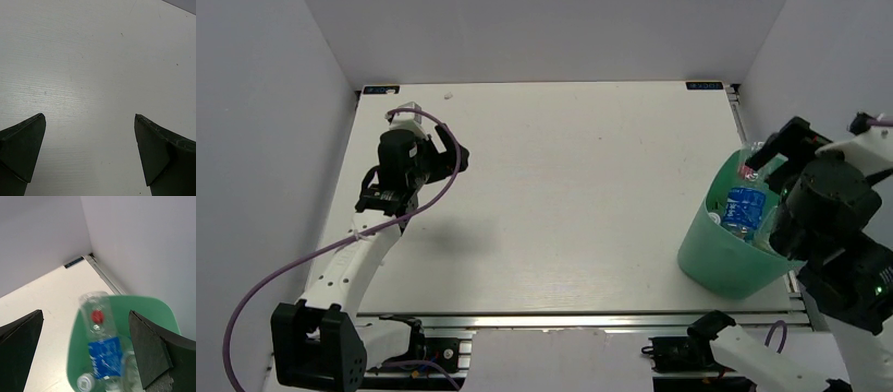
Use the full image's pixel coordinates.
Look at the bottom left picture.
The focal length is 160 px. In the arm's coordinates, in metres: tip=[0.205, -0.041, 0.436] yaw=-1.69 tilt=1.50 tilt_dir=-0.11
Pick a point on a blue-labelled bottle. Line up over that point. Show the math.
Blue-labelled bottle: at (103, 353)
Where the gripper would land: (108, 359)
Gap right in the image ≈ -0.008 m
Gap up in the image ≈ 0.010 m
Image right, in the arm's axes = (cos(yaw), sin(yaw)) = (cos(-1.69), sin(-1.69)) = (-0.119, -0.993)
Image up, in the arm's axes = (-sin(yaw), cos(yaw)) = (0.993, -0.119)
Move = gap right × image right + gap up × image up = -0.008 × (-0.119, -0.993) + 0.010 × (0.993, -0.119) = (0.011, 0.007) m
Goal = tip + move = (0.205, -0.041) + (0.011, 0.007) = (0.216, -0.034) m
Length of the move = √(0.011² + 0.007²) = 0.013 m
Lined up before the move (within 0.02 m)? 0.013 < 0.02, so yes
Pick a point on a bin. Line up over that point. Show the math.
Bin: at (150, 303)
Where the gripper would land: (108, 359)
Gap right in the image ≈ 0.098 m
Gap up in the image ≈ 0.118 m
Image right, in the arm's axes = (cos(yaw), sin(yaw)) = (cos(-1.69), sin(-1.69)) = (-0.119, -0.993)
Image up, in the arm's axes = (-sin(yaw), cos(yaw)) = (0.993, -0.119)
Move = gap right × image right + gap up × image up = 0.098 × (-0.119, -0.993) + 0.118 × (0.993, -0.119) = (0.106, -0.111) m
Goal = tip + move = (0.205, -0.041) + (0.106, -0.111) = (0.311, -0.152) m
Length of the move = √(0.106² + (-0.111)²) = 0.153 m
Lined up before the move (within 0.02 m)? 0.153 ≥ 0.02, so no
